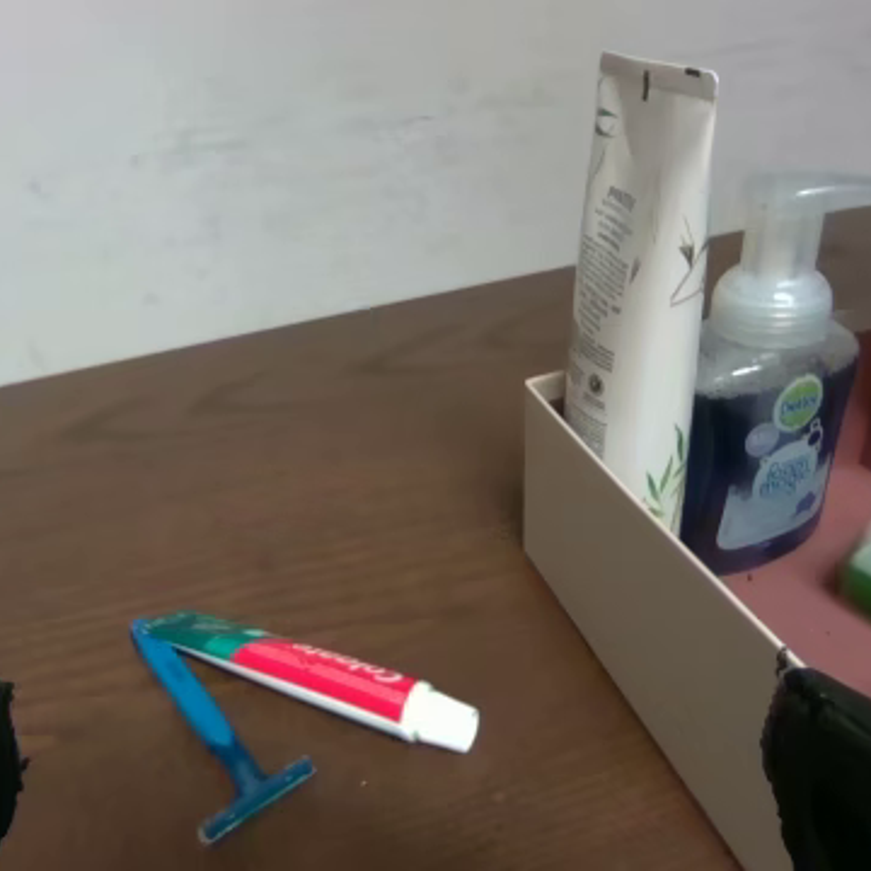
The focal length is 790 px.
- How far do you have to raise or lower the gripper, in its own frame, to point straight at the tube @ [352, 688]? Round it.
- down 5 inches
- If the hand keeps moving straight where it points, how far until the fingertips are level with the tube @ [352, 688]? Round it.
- 6 inches
